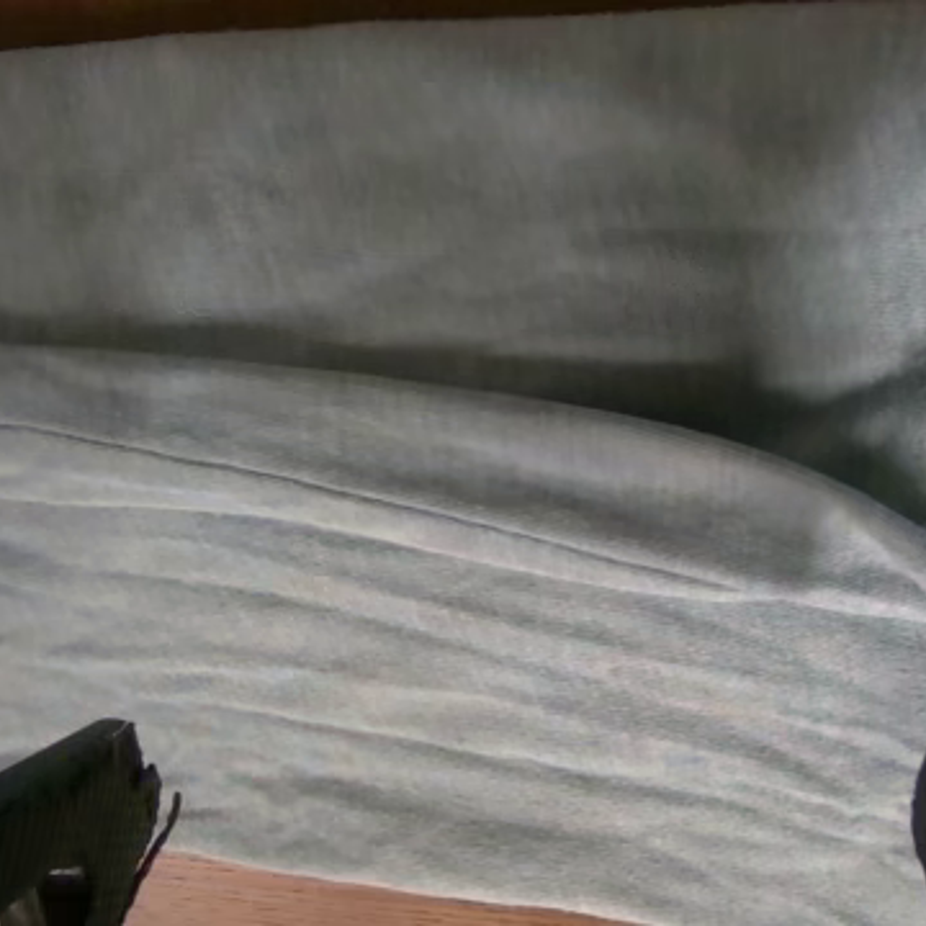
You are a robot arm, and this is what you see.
### Quick sanity check: is the fabric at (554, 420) closer than 30 mm to the end effector tips? Return a boolean.
false

